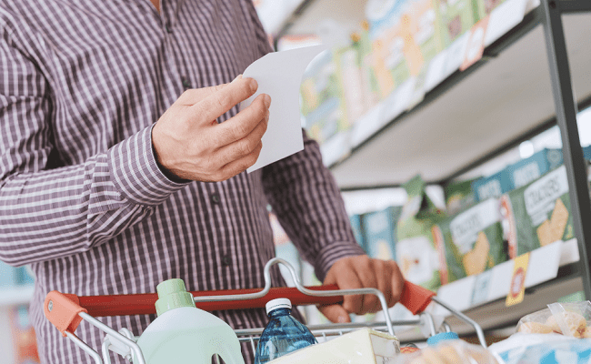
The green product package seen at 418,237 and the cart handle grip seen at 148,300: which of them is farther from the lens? The green product package
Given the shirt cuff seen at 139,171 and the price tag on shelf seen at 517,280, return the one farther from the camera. The price tag on shelf
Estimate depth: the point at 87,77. 1.48m
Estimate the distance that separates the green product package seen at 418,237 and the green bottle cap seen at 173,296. 1.23m
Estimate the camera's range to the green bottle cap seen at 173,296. 1.19m
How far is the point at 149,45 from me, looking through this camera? 1.51m
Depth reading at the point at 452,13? 2.07m
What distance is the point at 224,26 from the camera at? 1.66m
